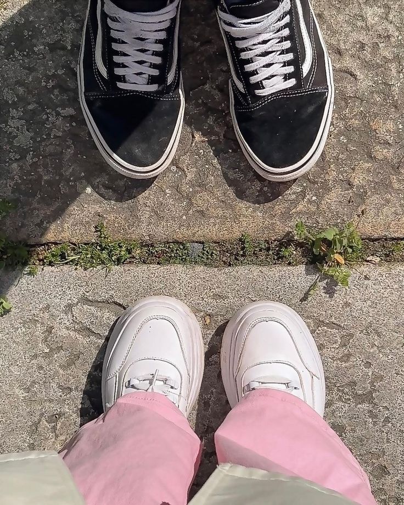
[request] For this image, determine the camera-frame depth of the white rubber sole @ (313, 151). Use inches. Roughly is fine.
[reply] 23 inches.
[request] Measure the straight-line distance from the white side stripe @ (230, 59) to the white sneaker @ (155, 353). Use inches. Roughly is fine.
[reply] 12 inches.
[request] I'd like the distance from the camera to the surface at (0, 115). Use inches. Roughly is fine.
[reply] 25 inches.
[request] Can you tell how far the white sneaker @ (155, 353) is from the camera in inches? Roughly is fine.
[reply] 24 inches.
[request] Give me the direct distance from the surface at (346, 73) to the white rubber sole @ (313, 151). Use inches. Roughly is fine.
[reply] 4 inches.
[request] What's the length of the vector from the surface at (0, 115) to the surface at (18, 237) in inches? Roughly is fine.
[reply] 5 inches.
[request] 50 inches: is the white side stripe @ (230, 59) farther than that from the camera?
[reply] No.
